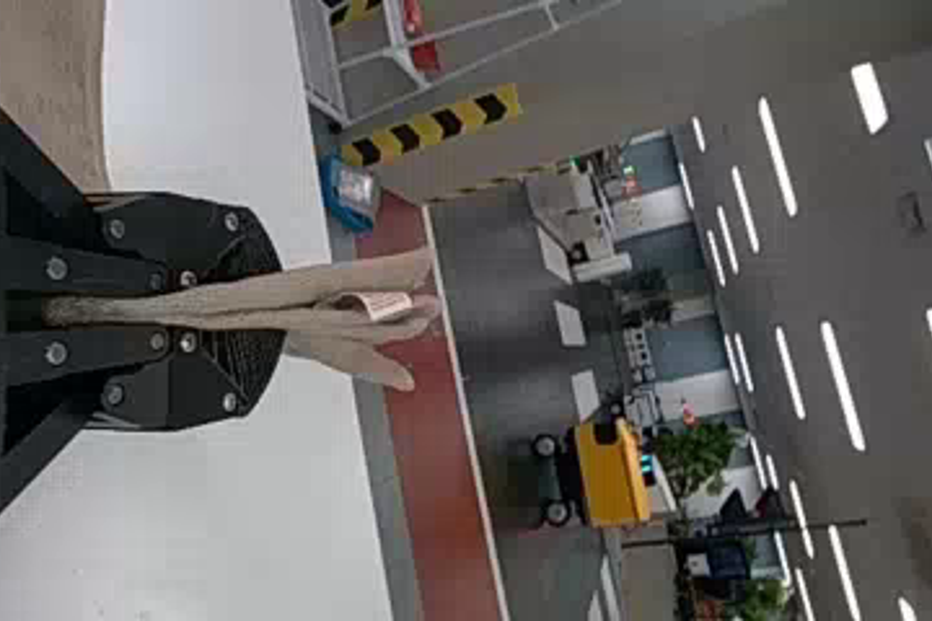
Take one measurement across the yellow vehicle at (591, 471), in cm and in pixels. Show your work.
Actual size: about 70.1 cm
Edges: (584, 426), (600, 526)
Size in pixels = sqrt((600 - 584)^2 + (526 - 426)^2) = 101 px
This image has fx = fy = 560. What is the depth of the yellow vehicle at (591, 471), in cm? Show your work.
Distance = focal length * actual size / size in pixels = 560 * 70.1 / 101 = 388.7 cm
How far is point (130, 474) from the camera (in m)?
0.329
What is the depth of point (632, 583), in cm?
682.3
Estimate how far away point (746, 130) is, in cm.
702.2
